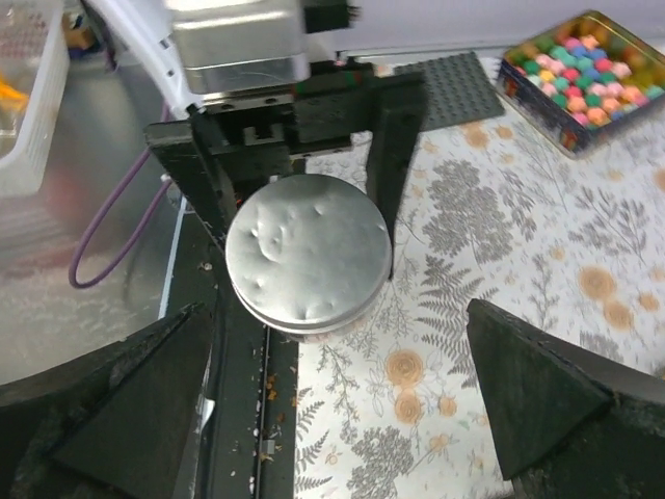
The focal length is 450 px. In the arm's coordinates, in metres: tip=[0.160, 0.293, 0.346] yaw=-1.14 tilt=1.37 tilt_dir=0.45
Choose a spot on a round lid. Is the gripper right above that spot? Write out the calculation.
Round lid: at (308, 238)
Where the gripper would land: (370, 435)
Offset right in the picture ~ -0.020 m
Offset up in the picture ~ 0.061 m
Picture right, in the arm's axes = (cos(yaw), sin(yaw)) = (cos(-1.14), sin(-1.14)) = (0.418, -0.909)
Picture up, in the arm's axes = (-sin(yaw), cos(yaw)) = (0.909, 0.418)
Move = offset right * picture right + offset up * picture up = -0.020 * (0.418, -0.909) + 0.061 * (0.909, 0.418) = (0.047, 0.044) m
Goal = tip + move = (0.160, 0.293) + (0.047, 0.044) = (0.207, 0.337) m
Length of the move = sqrt(0.047**2 + 0.044**2) = 0.064 m
Lined up (within 0.02 m)? 0.064 >= 0.02, so no
